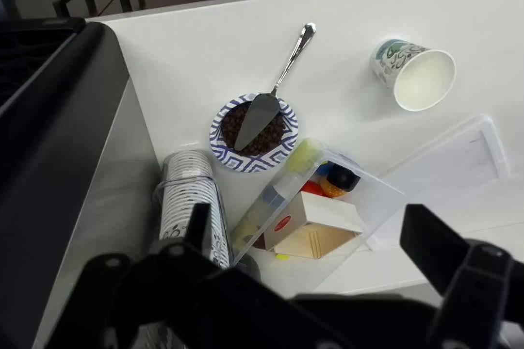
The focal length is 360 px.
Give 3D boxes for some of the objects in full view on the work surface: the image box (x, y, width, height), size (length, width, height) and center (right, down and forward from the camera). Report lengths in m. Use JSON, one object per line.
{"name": "white paper cup", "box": [370, 39, 86, 72], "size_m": [0.087, 0.086, 0.094], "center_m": [0.224, -0.158, 0.560]}

